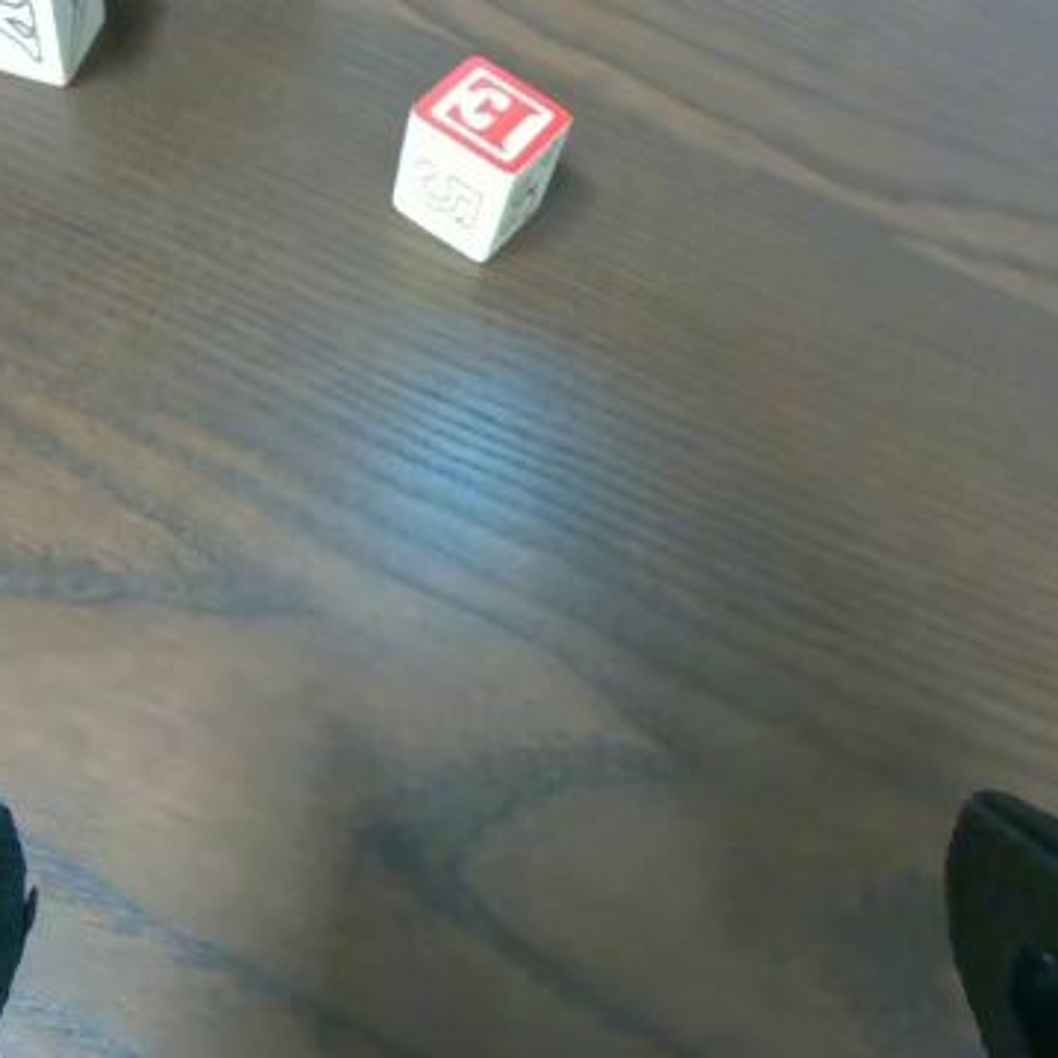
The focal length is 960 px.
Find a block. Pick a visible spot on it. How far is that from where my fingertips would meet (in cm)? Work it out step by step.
Where the fingertips would meet: at (468, 875), depth ~ 9.5 cm
Block: at (489, 130), depth ~ 22.0 cm
Ahead = object depth - fingertip depth = 22.0 - 9.5 = 12.5 cm
Right of the fingertips ~ 0.5 cm
Down from the fingertips ~ -12.6 cm
Distance = sqrt(ahead**2 + right**2 + down**2) = sqrt(12.5**2 + 0.5**2 + (-12.6)**2) = 17.8 cm
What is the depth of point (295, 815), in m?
0.175
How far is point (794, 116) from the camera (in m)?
0.297
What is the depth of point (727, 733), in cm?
20.1
